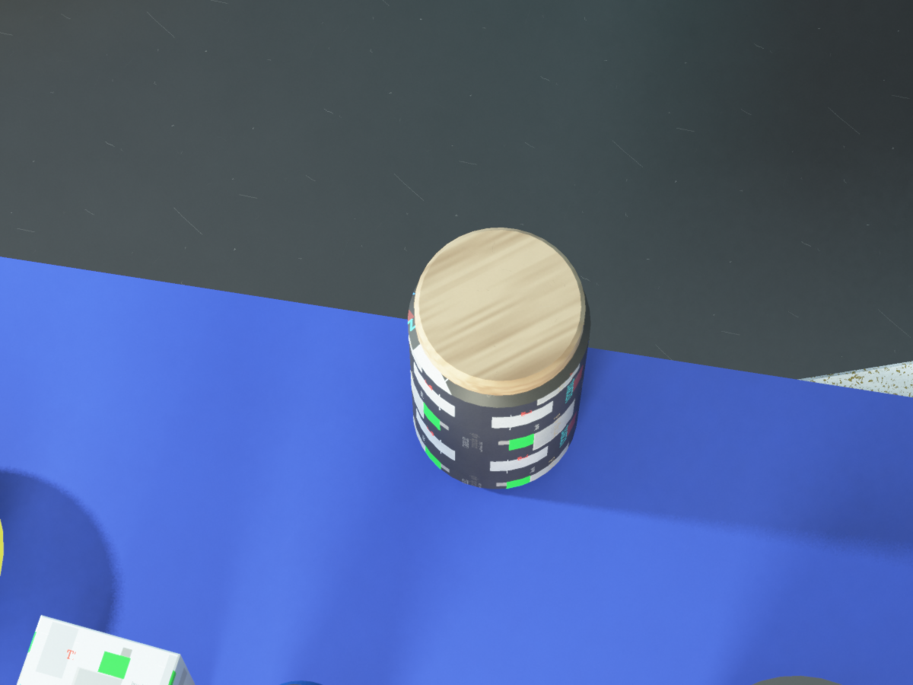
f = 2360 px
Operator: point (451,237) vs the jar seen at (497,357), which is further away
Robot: point (451,237)
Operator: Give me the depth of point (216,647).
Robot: 112.1 centimetres
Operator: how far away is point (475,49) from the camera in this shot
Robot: 205.9 centimetres
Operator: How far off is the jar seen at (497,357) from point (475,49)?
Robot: 107.6 centimetres
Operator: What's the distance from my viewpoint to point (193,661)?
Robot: 111.9 centimetres
